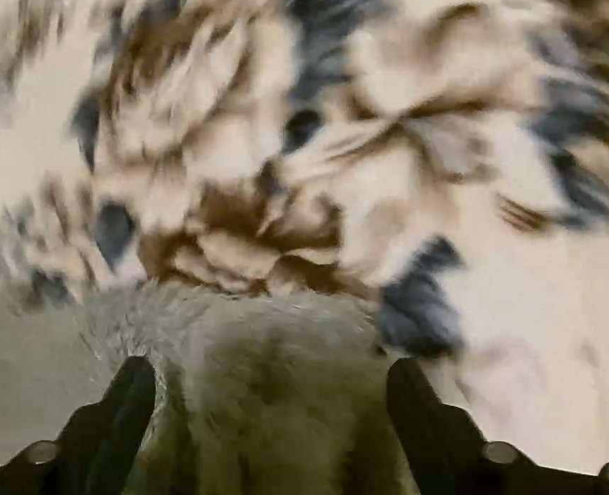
Which is closer to where the photo was taken from, point (183, 93) or point (558, 251)? -> Going with point (558, 251).
From the camera's viewpoint, is point (607, 372) closer in than point (368, 170)? Return a boolean. -> True
In the actual world, point (317, 80) is how far from point (558, 251)? -> I get 122 millimeters.
Using depth, how far is point (183, 93) from point (607, 372)? -> My estimate is 230 millimeters.
